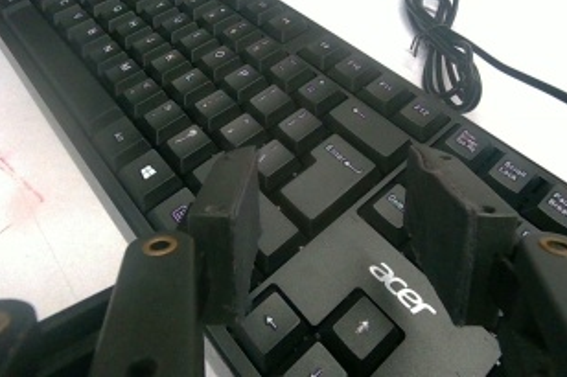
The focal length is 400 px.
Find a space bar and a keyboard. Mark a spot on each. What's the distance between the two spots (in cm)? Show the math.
Space bar: at (91, 105), depth ~ 17.3 cm
Keyboard: at (183, 70), depth ~ 18.3 cm
Offset across the image ~ 4.1 cm
Depth offset = 18.3 - 17.3 = 1.0 cm
Distance = sqrt(offset across the image**2 + depth offset**2) = sqrt(4.1**2 + 1.0**2) = 4.2 cm
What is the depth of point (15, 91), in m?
0.206
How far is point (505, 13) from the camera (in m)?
0.245
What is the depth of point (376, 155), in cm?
15.1
